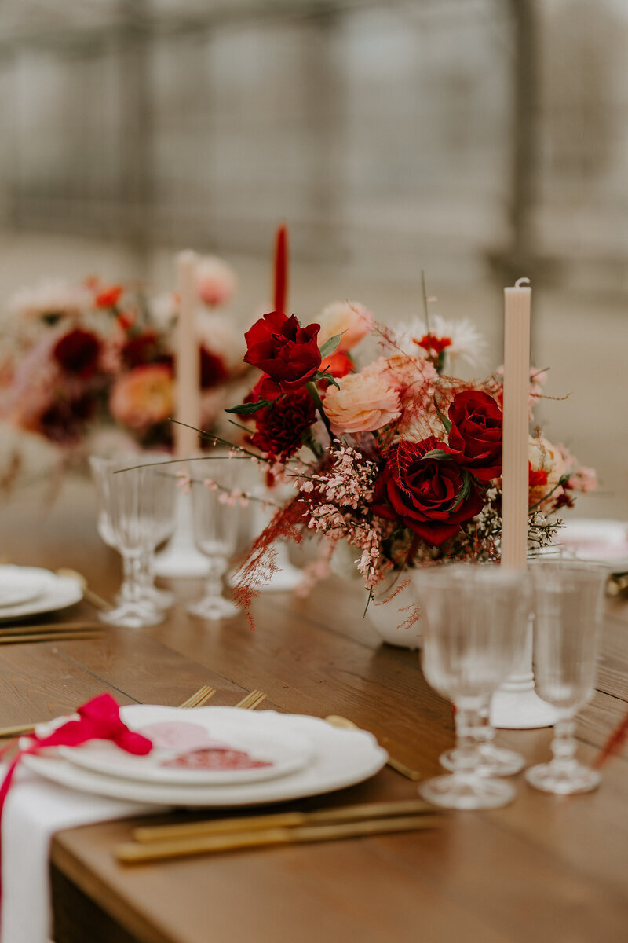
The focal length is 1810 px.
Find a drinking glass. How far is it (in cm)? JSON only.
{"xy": [470, 665], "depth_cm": 130.0}
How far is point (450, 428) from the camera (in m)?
1.575
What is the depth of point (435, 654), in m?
1.311
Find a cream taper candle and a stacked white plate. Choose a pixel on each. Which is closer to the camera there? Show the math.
Cream taper candle: pixel (516, 425), depth ≈ 150.9 cm
Stacked white plate: pixel (216, 758), depth ≈ 135.2 cm
Compare the depths: 135.2 < 150.9
Closer to the camera: stacked white plate
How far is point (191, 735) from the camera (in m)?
1.413
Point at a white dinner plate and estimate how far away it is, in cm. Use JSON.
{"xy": [308, 781], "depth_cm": 132.3}
